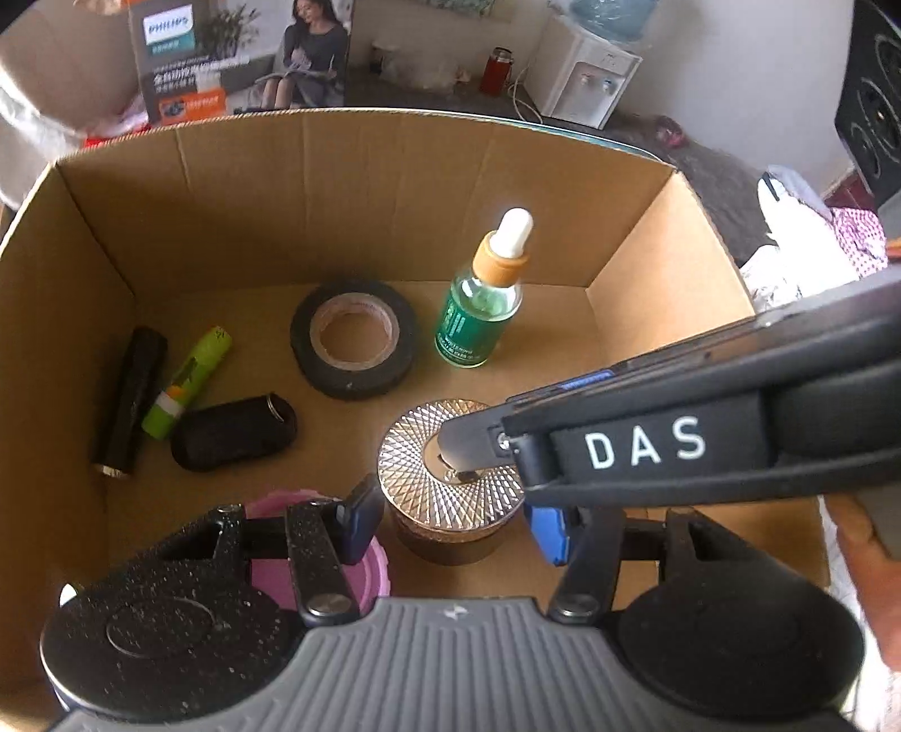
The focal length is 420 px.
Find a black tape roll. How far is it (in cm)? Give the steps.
Location: (342, 379)
Endpoints: (290, 340), (416, 340)
Span in pixels = 416 − 290 = 126 px
Actual span ≈ 6.4 cm
Depth = focal length × actual span / span in pixels = 420 × 6.4 / 126 = 21.3 cm
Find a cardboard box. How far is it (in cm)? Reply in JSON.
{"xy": [186, 230], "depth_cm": 16.9}
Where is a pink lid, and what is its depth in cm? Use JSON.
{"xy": [367, 583], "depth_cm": 16.1}
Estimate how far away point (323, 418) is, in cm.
19.7
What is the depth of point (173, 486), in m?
0.166
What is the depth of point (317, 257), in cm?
20.9
